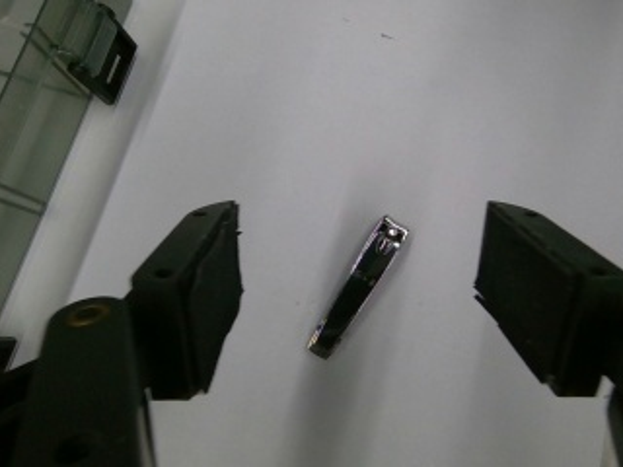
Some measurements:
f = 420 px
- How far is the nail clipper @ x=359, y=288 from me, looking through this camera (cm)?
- 15.1 cm
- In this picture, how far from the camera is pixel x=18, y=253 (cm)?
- 15.6 cm
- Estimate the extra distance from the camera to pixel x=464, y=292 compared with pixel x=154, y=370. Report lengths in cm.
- 8.5 cm
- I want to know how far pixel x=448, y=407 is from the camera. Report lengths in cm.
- 15.3 cm
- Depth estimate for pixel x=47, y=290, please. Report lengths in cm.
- 15.9 cm
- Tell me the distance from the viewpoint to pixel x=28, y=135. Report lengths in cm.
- 14.1 cm
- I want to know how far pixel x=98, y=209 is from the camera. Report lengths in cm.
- 16.5 cm
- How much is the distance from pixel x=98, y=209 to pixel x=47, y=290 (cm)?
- 3.4 cm
